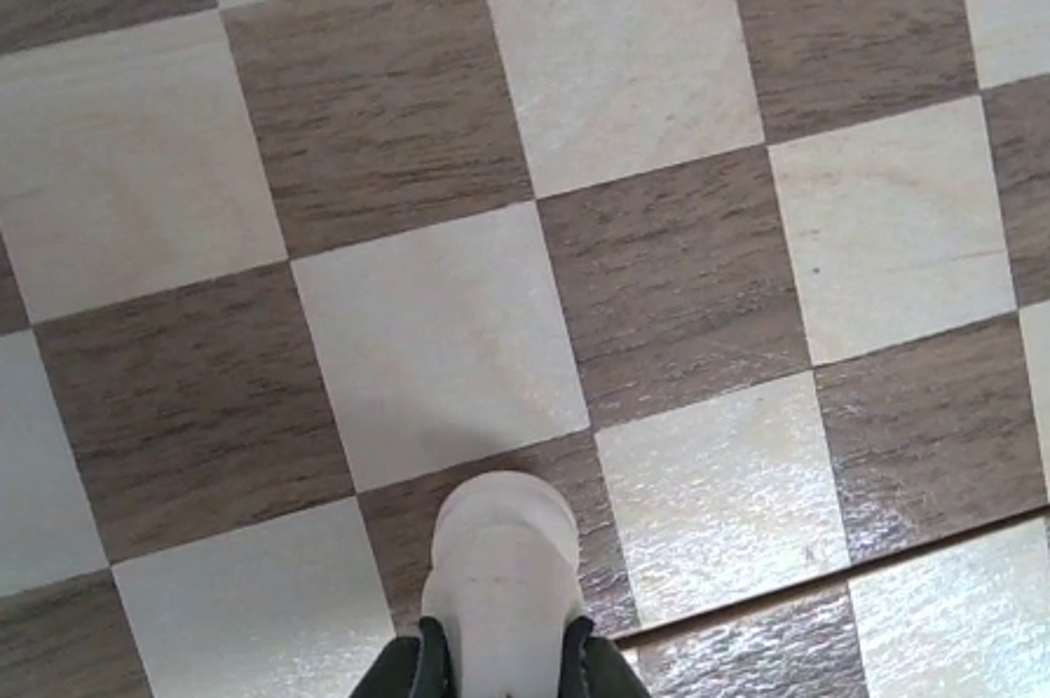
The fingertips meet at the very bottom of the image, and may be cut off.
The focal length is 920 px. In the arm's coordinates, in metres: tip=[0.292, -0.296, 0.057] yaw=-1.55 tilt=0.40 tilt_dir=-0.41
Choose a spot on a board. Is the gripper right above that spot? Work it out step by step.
Board: pixel (612, 33)
Spot straight below the gripper: (504, 684)
Error right in the image ≈ 0.017 m
Error up in the image ≈ 0.073 m
Image right, in the arm's axes = (cos(yaw), sin(yaw)) = (cos(-1.55), sin(-1.55)) = (0.021, -1.000)
Image up, in the arm's axes = (-sin(yaw), cos(yaw)) = (1.000, 0.021)
Move = error right × image right + error up × image up = 0.017 × (0.021, -1.000) + 0.073 × (1.000, 0.021) = (0.073, -0.015) m
Goal = tip + move = (0.292, -0.296) + (0.073, -0.015) = (0.365, -0.311) m
Distance to move = √(0.073² + (-0.015)²) = 0.075 m
Lined up (within 0.02 m)? 0.075 ≥ 0.02, so no
